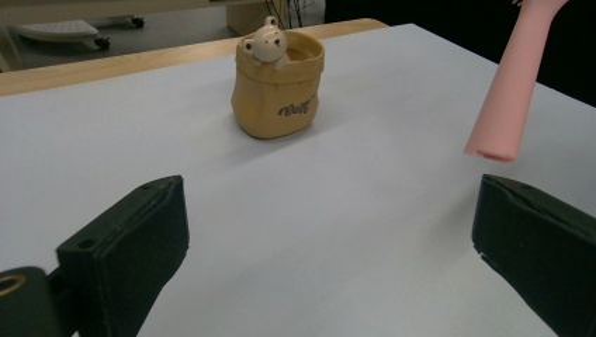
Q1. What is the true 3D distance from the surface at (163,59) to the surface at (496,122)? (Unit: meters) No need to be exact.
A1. About 0.40 meters, straight-line.

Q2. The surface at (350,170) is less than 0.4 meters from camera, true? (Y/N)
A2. Y

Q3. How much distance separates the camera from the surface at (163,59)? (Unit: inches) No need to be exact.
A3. Depth: 16 inches.

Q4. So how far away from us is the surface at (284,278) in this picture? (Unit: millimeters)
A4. Approximately 196 millimeters.

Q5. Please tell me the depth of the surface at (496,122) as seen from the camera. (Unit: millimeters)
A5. Looks like 190 millimeters.

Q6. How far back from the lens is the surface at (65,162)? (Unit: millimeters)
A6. Approximately 245 millimeters.

